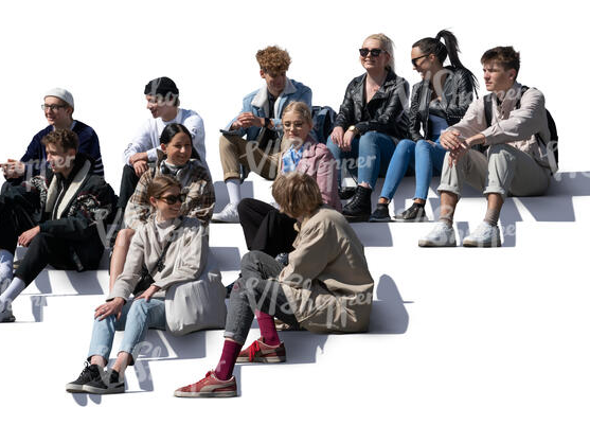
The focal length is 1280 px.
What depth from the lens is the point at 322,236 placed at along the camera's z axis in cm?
783

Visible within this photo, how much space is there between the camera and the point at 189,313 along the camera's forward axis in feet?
26.7

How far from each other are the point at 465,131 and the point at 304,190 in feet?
6.16

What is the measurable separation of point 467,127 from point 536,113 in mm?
498

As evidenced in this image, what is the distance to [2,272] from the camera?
9042mm

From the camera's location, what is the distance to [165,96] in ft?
31.6

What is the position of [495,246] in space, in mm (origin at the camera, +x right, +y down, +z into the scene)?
(1402, 174, 8984)

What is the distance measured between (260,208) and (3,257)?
1.91 m

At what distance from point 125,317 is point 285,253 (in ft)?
3.71

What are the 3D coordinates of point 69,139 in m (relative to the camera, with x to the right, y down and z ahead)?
(-1.60, -0.58, 9.06)

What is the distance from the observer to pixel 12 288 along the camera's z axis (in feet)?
28.5

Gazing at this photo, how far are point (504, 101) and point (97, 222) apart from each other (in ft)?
10.0

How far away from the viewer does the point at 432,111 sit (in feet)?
32.2

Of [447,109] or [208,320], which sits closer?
[208,320]

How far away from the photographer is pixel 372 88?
9960mm

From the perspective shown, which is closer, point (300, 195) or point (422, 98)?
point (300, 195)

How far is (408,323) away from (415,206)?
4.62 ft

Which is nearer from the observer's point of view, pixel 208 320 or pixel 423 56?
pixel 208 320

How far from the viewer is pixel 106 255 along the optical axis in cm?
925

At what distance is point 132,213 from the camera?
885cm

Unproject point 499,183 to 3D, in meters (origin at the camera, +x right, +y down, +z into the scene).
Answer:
(1.43, -0.26, 8.99)
